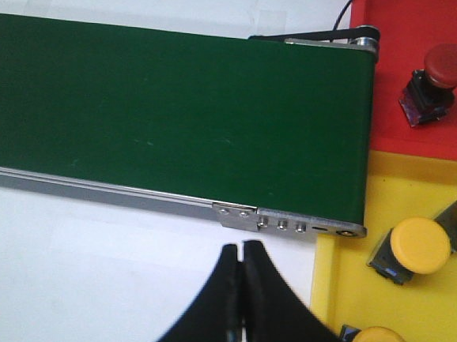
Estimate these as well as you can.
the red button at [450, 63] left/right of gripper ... Right
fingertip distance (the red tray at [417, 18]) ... 401 millimetres
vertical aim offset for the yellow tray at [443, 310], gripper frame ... 147 millimetres down
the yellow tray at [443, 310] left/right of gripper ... Right
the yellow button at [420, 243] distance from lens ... 262 millimetres
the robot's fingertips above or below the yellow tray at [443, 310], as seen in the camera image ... Above
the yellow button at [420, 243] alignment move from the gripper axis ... 117 millimetres to the right; 69 millimetres down
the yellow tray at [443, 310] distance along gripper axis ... 157 millimetres
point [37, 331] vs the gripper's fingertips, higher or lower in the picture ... Lower
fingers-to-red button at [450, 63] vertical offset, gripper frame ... 39 millimetres up
